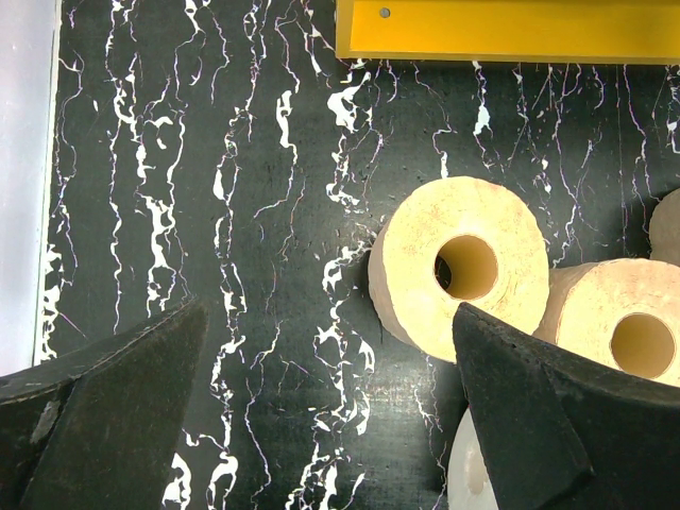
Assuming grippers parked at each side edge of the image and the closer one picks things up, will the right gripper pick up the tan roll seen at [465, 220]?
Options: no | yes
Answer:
yes
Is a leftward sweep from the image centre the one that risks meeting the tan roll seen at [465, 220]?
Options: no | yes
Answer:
no
